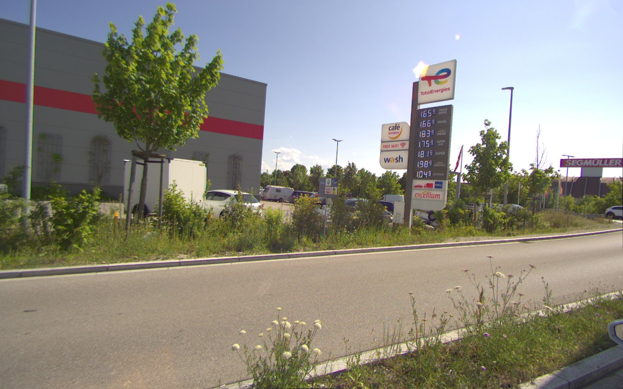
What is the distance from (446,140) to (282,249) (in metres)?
7.80

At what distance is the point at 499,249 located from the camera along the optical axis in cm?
855

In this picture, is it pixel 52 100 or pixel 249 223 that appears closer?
pixel 249 223

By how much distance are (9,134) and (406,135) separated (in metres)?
20.6

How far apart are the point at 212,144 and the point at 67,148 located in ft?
26.9

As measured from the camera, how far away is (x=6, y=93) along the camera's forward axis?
17.1 m

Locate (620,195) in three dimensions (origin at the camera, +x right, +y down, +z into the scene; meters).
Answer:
(52.21, -0.13, 54.34)

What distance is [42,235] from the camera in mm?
6707

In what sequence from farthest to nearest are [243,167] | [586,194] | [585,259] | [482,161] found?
1. [586,194]
2. [243,167]
3. [482,161]
4. [585,259]

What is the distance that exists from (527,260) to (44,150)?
22986 mm

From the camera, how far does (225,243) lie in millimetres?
7198

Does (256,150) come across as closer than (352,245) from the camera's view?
No

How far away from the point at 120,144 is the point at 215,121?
19.8ft

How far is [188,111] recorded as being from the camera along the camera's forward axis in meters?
7.84

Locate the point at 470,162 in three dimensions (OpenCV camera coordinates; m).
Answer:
(8.23, -1.72, 16.81)

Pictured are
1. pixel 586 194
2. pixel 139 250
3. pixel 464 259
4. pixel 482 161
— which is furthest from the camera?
pixel 586 194

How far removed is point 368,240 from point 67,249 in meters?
6.69

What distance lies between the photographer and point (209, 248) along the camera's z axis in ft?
22.7

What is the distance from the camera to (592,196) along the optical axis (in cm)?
5628

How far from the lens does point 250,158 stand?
78.3 ft

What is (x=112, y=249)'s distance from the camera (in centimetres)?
630

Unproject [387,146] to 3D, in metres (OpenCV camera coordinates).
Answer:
(3.07, -2.03, 13.41)

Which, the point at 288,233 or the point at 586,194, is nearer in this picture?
the point at 288,233
